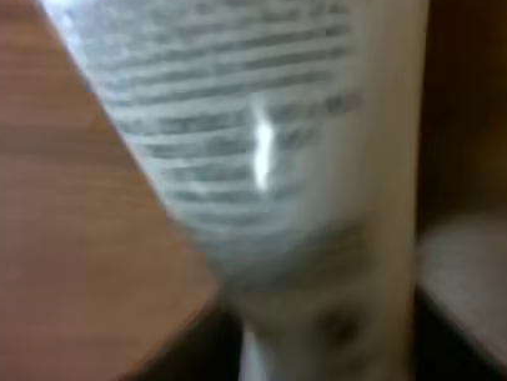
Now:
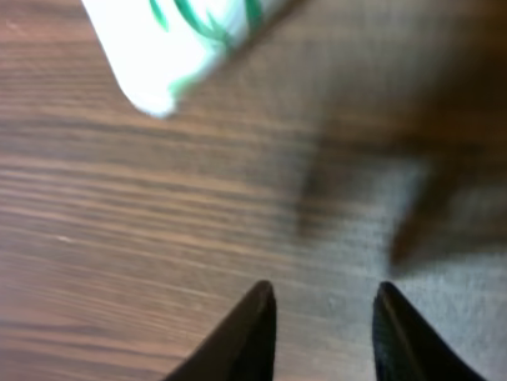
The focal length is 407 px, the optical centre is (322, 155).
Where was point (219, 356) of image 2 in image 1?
on the gripper
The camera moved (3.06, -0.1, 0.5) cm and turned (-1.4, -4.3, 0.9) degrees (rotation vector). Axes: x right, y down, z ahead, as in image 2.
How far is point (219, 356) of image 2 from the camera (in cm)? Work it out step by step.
In image 1: it moves with the camera, so can't triangulate
Depth: about 6.1 cm
